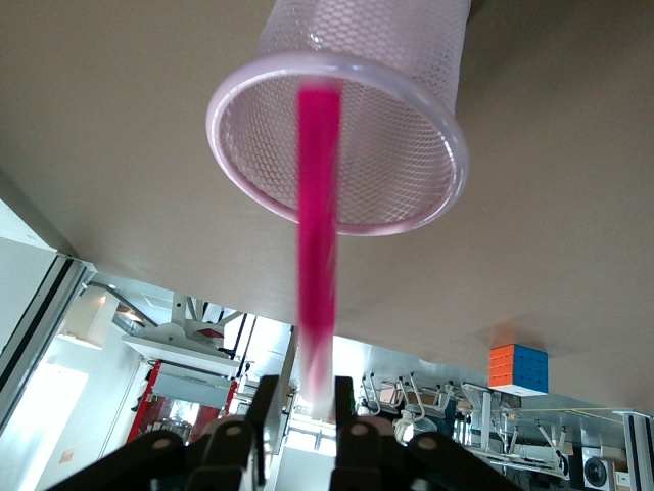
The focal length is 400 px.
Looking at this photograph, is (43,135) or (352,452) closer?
(352,452)

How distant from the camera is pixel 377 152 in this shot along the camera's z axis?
16.9cm

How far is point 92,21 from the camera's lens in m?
0.21

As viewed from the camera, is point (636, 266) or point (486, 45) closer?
point (486, 45)

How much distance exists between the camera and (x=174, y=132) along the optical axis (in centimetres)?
28.4

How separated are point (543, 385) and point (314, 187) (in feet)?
2.00

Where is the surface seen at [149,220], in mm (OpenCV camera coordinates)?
(-204, -33, 447)

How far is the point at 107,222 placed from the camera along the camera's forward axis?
478 mm

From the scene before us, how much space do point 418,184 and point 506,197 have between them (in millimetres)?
147

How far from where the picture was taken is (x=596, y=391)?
77.7cm

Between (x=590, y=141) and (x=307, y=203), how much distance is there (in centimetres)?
17.9

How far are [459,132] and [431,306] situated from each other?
42.5cm

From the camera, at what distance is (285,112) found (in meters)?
0.15

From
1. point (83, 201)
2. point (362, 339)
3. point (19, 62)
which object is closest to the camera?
point (19, 62)

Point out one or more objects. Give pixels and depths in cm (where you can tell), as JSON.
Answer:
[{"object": "pink marker", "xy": [317, 234], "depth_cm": 13.2}, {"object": "pale pink cup", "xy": [342, 143]}]

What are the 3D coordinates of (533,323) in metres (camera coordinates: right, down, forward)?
(0.257, 0.093, 0.496)

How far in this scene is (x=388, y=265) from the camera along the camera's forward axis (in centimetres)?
42.3

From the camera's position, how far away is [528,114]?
206 millimetres
